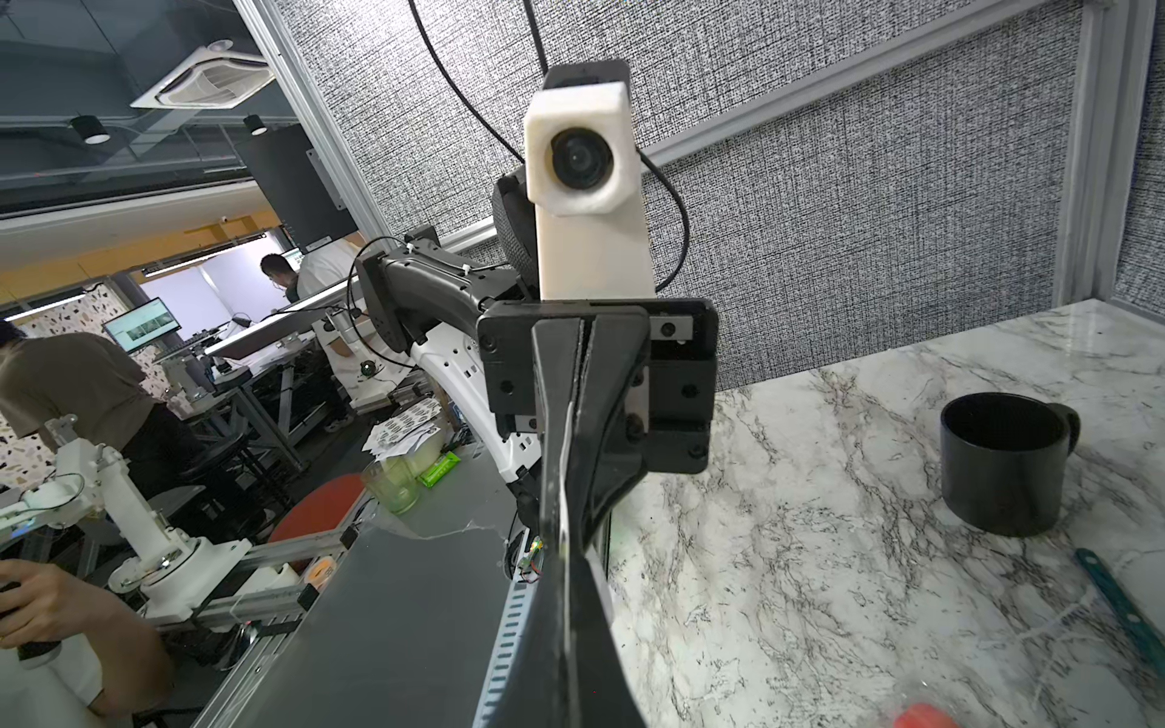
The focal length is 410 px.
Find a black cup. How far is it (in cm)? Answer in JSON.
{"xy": [1002, 466], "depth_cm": 36.0}
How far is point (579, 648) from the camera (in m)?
0.067
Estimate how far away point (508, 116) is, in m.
0.663
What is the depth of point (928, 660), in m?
0.338
